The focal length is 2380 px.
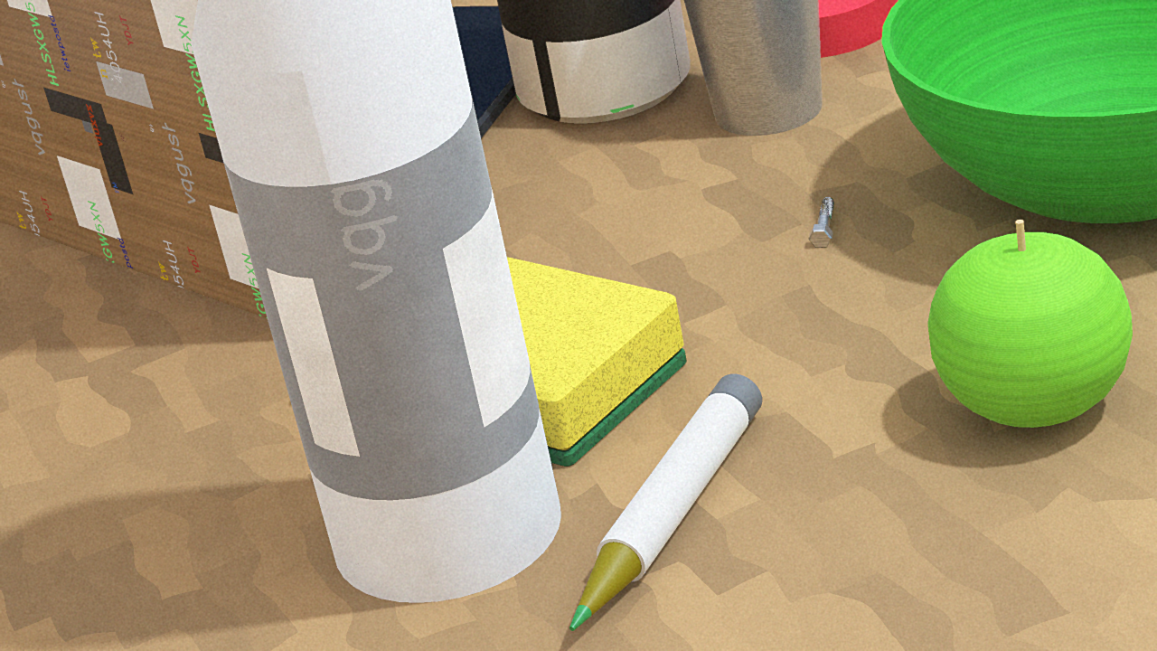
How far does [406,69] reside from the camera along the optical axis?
26.31 inches

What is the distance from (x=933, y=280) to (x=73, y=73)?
345 mm

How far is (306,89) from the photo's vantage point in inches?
25.99

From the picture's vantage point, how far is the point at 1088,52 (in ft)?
3.120

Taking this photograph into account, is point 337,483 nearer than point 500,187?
Yes

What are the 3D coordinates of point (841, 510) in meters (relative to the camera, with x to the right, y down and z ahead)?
(0.084, 0.059, 0.755)

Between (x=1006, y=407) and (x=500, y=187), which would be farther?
(x=500, y=187)

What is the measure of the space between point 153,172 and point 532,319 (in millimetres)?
189

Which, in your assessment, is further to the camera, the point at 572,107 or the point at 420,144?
the point at 572,107

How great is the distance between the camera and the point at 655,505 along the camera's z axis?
2.452 ft

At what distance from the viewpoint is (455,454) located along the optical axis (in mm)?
726

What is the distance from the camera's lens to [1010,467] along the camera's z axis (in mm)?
759

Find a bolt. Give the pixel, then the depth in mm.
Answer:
(823, 225), 899 mm

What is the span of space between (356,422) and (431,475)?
0.029 meters

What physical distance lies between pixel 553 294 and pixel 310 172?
18.8cm

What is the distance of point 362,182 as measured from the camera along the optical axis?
676mm

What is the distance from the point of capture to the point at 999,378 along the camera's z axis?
2.447 ft

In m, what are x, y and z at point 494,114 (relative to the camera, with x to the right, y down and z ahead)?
(-0.037, -0.092, 1.043)
